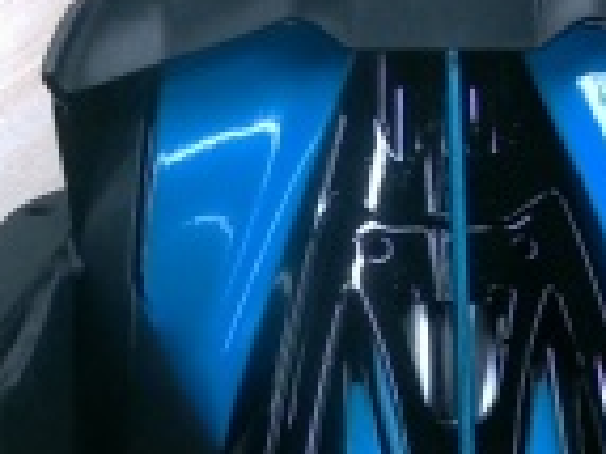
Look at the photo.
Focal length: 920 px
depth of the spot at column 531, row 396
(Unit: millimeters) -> The spot at column 531, row 396 sits about 74 mm away.
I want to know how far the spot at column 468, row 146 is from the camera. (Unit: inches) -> It's 2.9 in away.
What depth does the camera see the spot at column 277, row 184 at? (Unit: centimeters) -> Looks like 7.5 cm.
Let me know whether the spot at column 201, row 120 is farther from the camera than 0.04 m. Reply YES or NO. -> YES
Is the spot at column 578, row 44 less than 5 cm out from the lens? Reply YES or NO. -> NO
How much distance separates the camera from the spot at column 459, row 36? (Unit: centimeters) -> About 7.4 cm from the camera.
